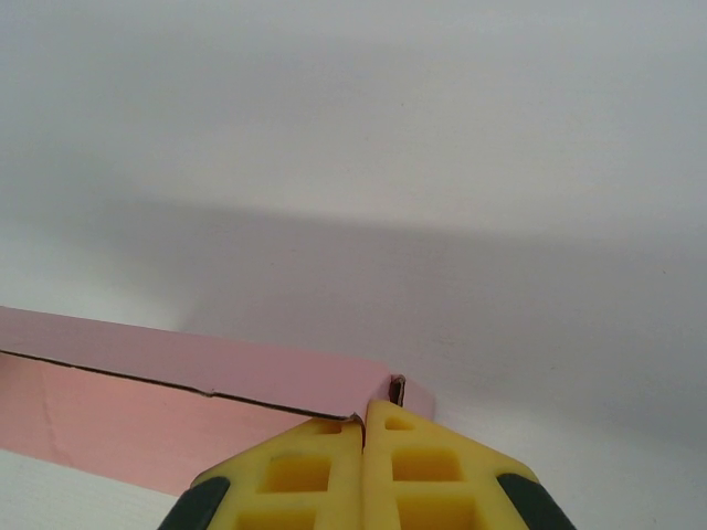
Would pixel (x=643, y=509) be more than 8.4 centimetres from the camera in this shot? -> Yes.
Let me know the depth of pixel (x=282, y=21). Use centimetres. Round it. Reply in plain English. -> The distance from the camera to pixel (x=282, y=21) is 32 centimetres.
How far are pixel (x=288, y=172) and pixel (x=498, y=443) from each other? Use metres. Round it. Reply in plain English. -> The 3D distance between pixel (x=288, y=172) and pixel (x=498, y=443) comes to 0.19 metres.
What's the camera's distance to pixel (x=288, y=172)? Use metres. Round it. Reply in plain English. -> Pixel (x=288, y=172) lies at roughly 0.27 metres from the camera.
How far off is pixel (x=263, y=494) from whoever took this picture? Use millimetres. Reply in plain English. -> In this image, the depth of pixel (x=263, y=494) is roughly 60 millimetres.
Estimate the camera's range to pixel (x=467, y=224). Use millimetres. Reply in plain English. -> From where the picture was taken, pixel (x=467, y=224) is about 229 millimetres away.
